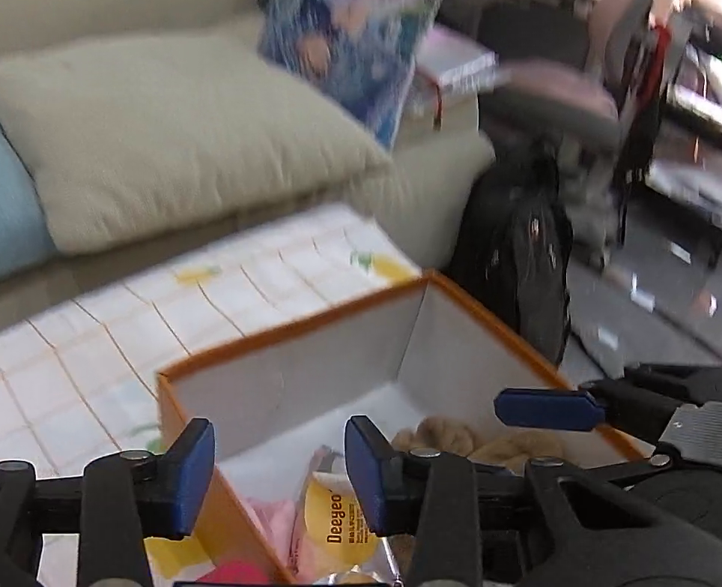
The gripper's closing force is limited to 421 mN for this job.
Length of the straight line joining point (720, 56) and the brown plush @ (437, 435)? -> The distance is about 67.0 in.
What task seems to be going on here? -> The grippers seem to be putting items into a box or taking them out.
Say whether point (720, 56) sits closer to the lens than point (52, 452) does. -> no
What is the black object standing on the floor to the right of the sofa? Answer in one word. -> Backpack
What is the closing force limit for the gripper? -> The closing force limit is 421 mN.
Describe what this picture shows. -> Dark robot grippers with blue tips are over an open box holding a few items, on a checked cloth in front of a sofa with cushions.
